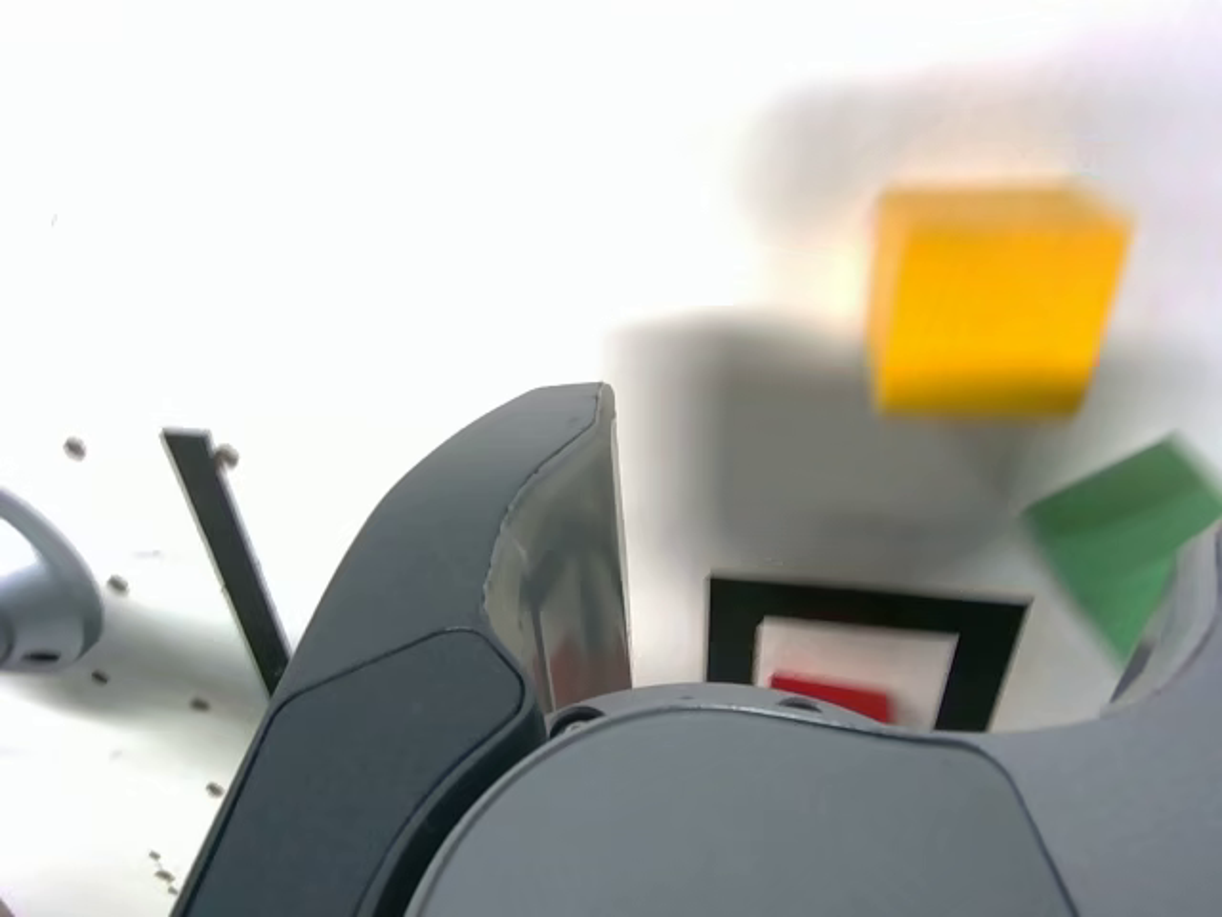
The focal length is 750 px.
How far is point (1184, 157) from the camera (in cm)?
16.0
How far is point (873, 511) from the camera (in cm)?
21.9
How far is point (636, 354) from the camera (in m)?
0.21
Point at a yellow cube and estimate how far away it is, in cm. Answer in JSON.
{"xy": [995, 277], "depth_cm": 14.3}
